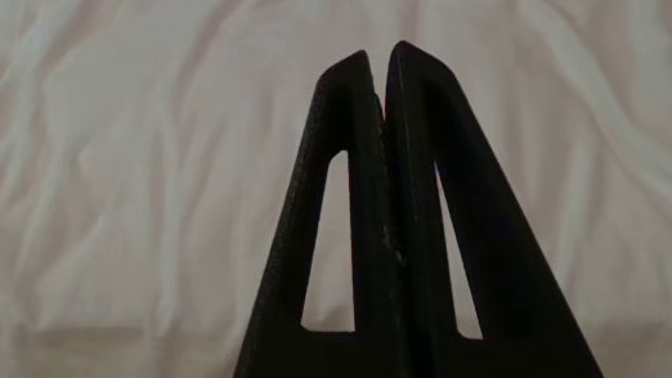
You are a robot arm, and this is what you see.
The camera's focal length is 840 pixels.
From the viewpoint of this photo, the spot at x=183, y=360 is 37.2 centimeters away.
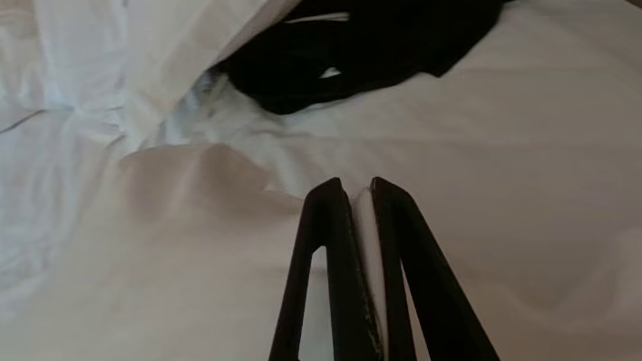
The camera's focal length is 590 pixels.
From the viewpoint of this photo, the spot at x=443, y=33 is 67.6 centimeters away.
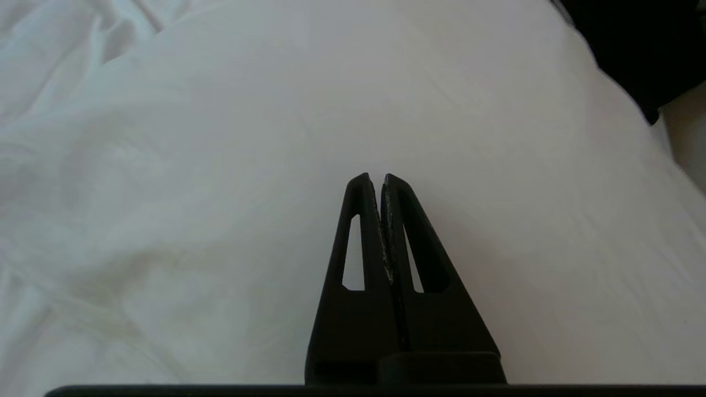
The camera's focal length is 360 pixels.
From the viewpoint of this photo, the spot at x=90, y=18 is 34.5 centimeters away.
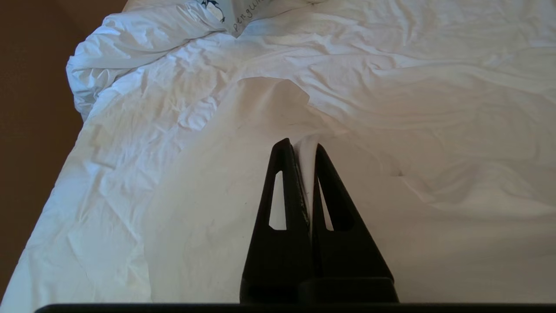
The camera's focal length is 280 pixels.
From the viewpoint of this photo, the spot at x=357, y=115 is 62.4 centimeters away.
